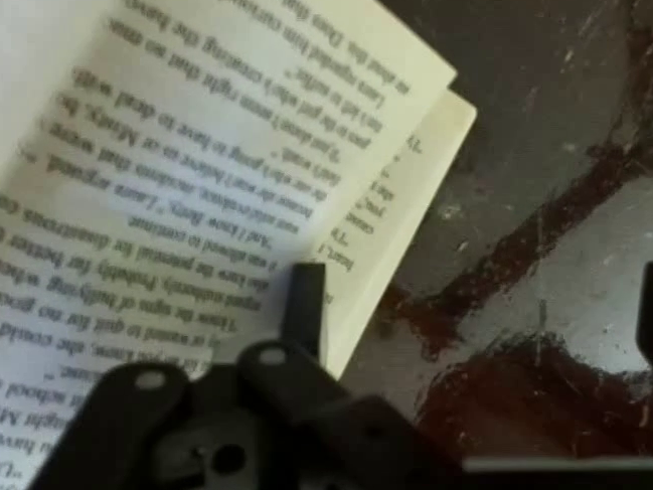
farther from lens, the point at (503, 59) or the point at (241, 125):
The point at (503, 59).
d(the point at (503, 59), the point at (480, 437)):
0.125 m.
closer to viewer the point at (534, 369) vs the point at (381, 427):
The point at (381, 427).
